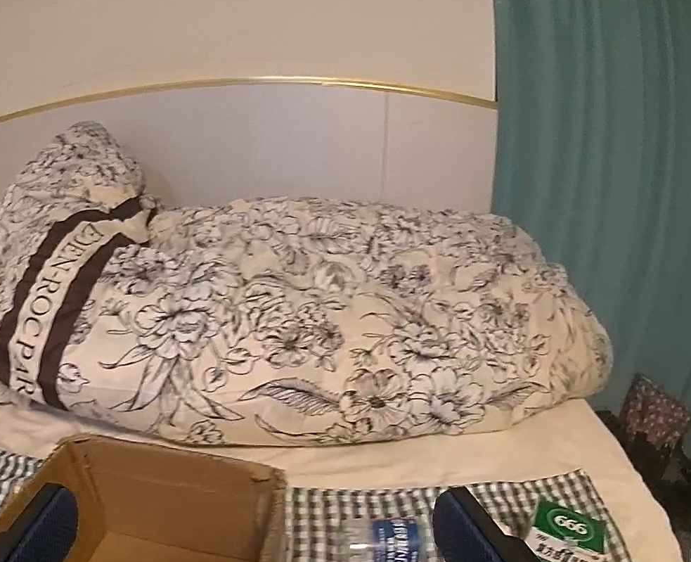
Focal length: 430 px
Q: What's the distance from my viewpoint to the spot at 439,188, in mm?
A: It's about 1267 millimeters away.
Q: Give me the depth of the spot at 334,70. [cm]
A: The camera is 115 centimeters from the spot at 334,70.
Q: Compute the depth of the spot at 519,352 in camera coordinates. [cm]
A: I'd estimate 68 centimeters.
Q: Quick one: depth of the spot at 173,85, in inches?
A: It's about 45 inches away.
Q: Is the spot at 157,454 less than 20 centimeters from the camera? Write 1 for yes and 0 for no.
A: 0
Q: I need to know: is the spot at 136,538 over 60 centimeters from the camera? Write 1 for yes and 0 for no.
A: 0
